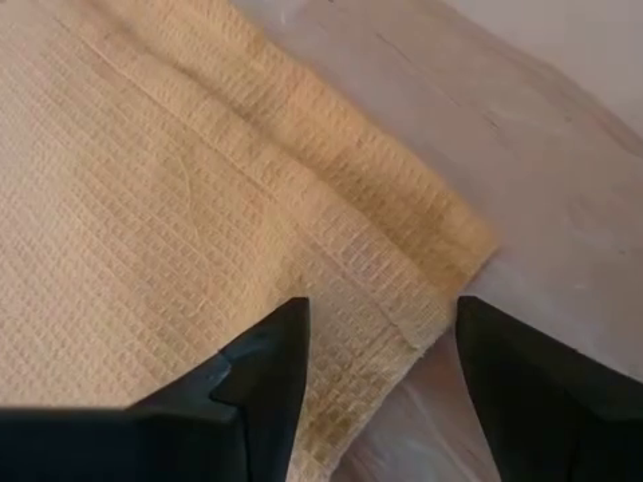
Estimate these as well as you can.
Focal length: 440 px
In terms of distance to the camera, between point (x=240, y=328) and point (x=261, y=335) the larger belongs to point (x=240, y=328).
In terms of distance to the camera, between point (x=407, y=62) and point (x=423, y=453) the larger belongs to point (x=407, y=62).
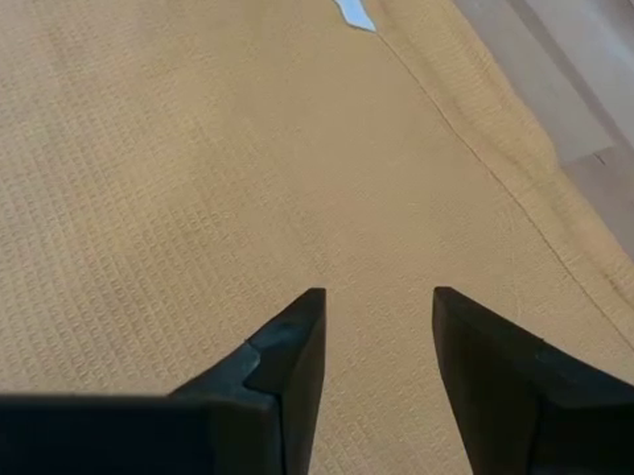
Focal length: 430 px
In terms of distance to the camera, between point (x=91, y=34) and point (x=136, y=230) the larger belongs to point (x=91, y=34).
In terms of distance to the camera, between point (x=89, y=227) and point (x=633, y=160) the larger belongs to point (x=633, y=160).
